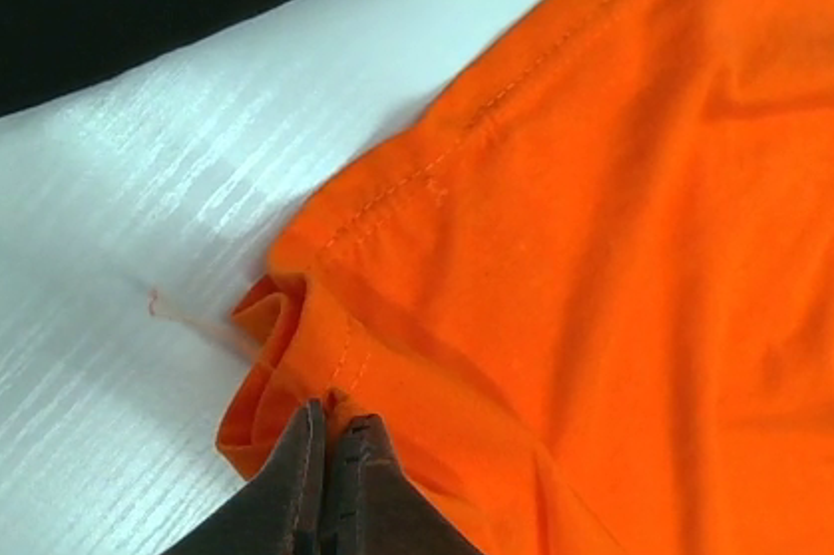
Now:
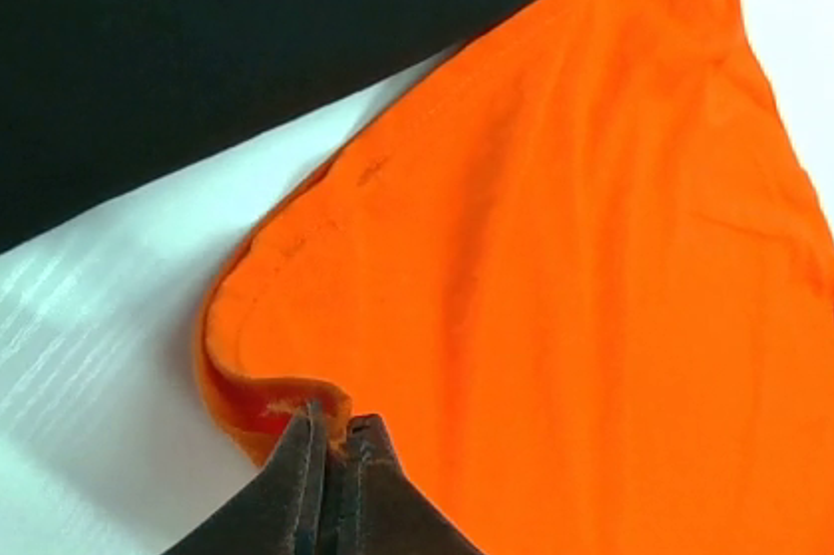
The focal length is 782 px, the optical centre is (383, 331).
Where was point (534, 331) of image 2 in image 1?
[793, 206]
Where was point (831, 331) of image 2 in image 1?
out of view
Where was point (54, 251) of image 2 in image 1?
[250, 53]
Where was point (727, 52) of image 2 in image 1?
out of view
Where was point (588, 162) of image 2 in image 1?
out of view
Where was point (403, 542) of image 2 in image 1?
on the gripper
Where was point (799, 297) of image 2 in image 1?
out of view
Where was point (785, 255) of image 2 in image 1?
out of view
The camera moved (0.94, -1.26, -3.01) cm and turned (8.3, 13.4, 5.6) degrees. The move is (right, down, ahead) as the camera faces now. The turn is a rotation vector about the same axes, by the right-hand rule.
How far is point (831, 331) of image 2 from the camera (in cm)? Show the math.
In image 1: out of view, so can't triangulate
Estimated depth ≈ 50.6 cm
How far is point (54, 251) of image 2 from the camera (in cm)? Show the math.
In image 1: (250, 53)
Lens distortion: small
With the camera's turn undone = (250, 53) rotated by (-8.3, -13.4, -5.6) degrees = (37, 184)
Disparity in y = 184 - 251 = -67 px
Pixels from centre = 184 - 331 = -147 px
Depth = (focal length × move down - pixels from centre × move ahead) / disparity = (782 × (-1.26) - (-147) × (-3.01)) / (-67) = (-985.32 - 442.47) / (-67) = -1427.79 / (-67) = 21.3 cm
